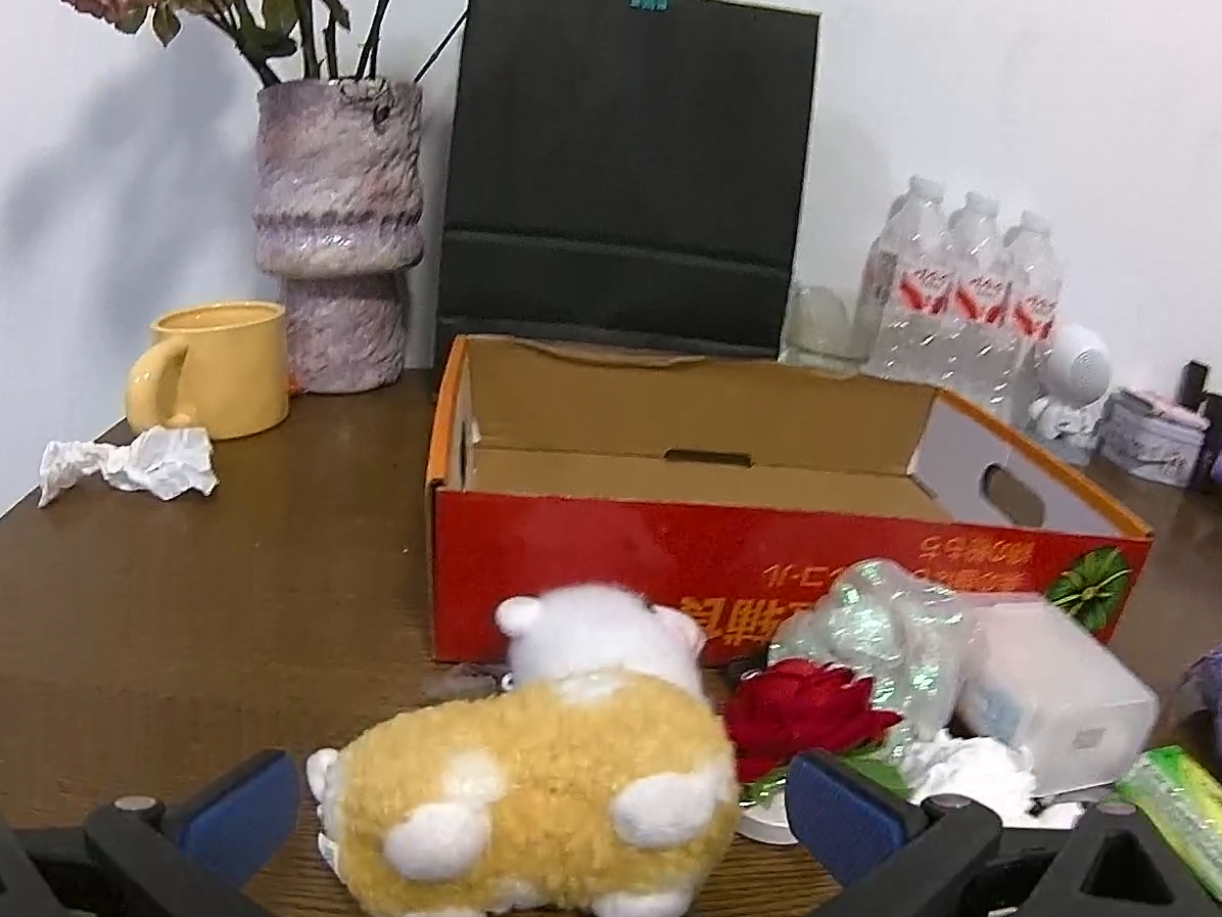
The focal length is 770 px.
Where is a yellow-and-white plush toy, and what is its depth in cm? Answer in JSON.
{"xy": [538, 805], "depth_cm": 16.5}
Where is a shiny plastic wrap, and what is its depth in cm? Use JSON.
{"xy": [886, 626], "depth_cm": 23.1}
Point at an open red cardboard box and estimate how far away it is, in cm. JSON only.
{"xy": [753, 564], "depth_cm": 26.2}
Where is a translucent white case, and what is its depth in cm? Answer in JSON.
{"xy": [1060, 692], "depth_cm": 21.5}
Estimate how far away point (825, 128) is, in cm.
54.9
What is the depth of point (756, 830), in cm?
21.2
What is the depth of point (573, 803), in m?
0.165
